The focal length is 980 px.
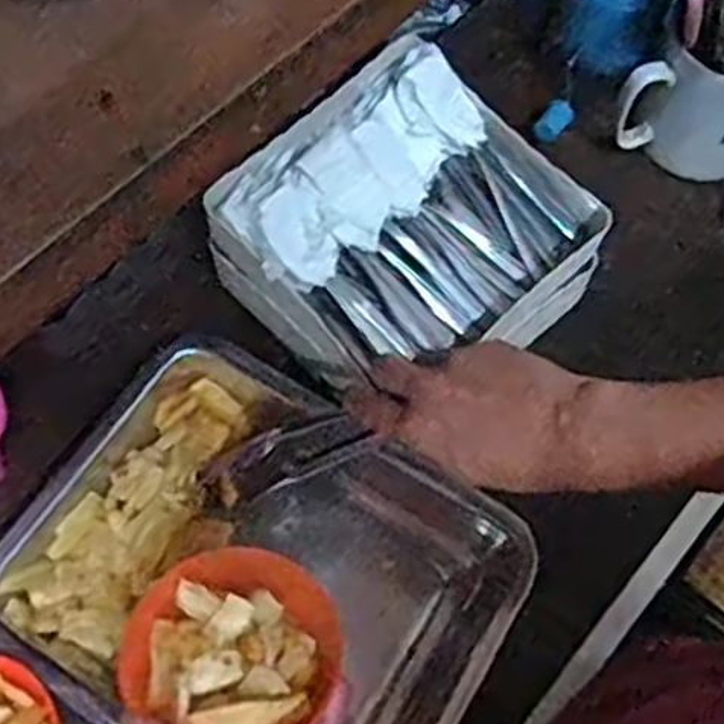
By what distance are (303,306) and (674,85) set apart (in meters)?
0.349

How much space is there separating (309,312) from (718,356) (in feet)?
1.365

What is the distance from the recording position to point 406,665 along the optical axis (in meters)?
0.668

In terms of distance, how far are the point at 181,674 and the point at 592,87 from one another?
1.850 feet

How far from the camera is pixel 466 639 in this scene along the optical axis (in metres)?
0.667

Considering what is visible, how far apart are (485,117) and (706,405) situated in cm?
30.9

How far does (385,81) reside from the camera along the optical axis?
715mm

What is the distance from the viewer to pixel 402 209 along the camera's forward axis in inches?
27.55

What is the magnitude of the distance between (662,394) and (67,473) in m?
0.400

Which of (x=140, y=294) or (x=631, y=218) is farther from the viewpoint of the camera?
(x=631, y=218)

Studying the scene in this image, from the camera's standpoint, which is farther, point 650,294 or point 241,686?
point 650,294

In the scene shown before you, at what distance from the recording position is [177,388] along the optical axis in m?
0.710

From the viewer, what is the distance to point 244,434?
71.6cm

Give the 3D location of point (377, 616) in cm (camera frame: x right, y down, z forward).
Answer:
(1.1, 17.1, 67.7)

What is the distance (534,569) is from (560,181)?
0.274 metres

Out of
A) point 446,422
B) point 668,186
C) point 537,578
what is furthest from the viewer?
point 668,186

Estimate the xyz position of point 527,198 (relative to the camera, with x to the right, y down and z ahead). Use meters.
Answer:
(0.122, -0.121, 0.717)

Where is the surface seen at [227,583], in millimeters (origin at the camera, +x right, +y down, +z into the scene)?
(-78, 128, 583)

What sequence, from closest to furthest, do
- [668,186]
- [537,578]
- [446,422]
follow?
[446,422] → [537,578] → [668,186]

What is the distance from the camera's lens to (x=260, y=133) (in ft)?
1.667

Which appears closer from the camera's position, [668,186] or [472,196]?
[472,196]

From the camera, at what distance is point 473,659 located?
66.4 cm

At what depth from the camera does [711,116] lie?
76.5 cm
